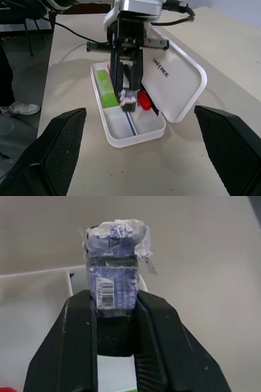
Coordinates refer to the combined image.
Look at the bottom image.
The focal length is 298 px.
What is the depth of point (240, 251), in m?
0.198
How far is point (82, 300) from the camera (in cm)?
8.7
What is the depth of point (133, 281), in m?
0.088
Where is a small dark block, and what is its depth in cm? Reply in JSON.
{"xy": [113, 275], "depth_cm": 8.8}
